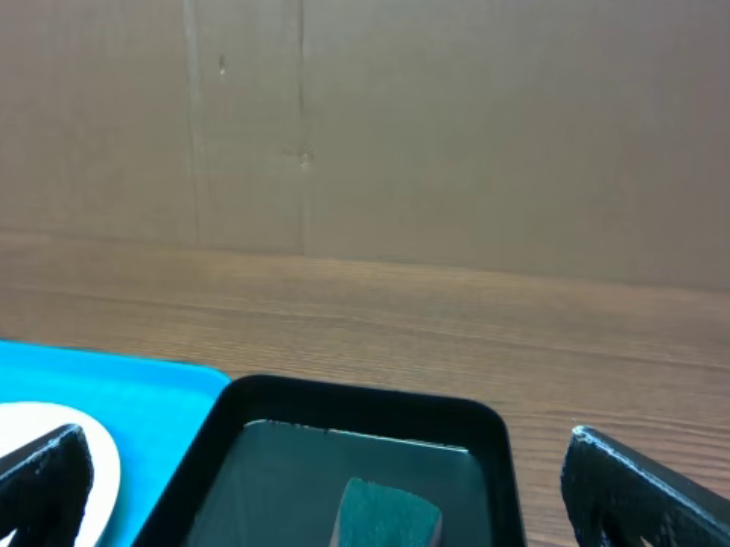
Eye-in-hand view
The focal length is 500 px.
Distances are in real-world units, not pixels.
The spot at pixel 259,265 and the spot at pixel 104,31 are 34.2 centimeters apart.
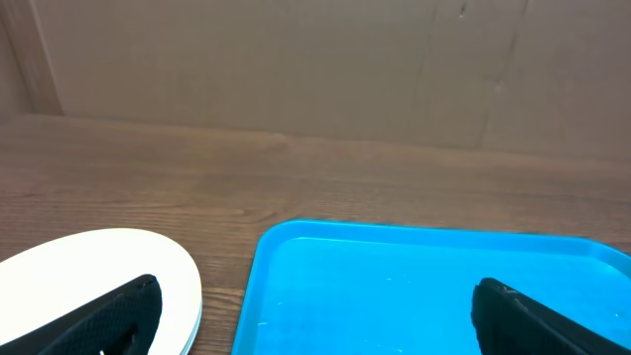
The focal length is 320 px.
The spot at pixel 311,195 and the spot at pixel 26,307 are 30.1 centimeters apart.
